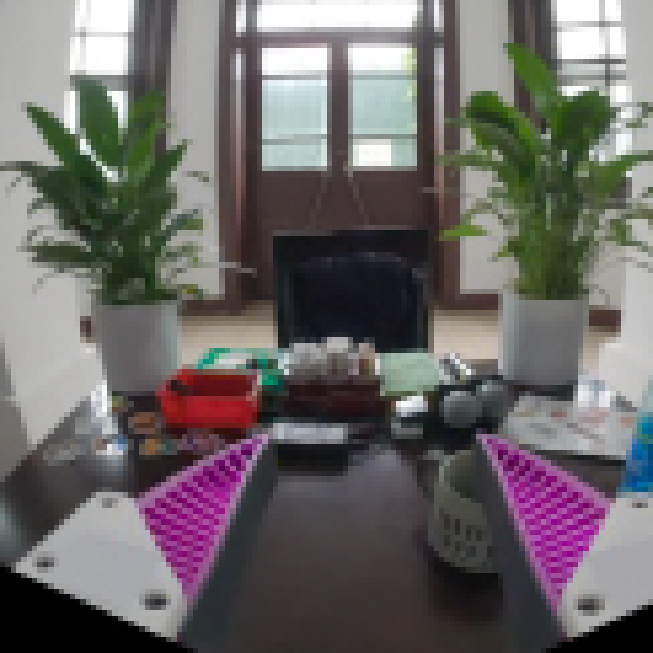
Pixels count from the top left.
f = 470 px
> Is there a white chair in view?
nope
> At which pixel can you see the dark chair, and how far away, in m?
[350, 291], 1.19 m
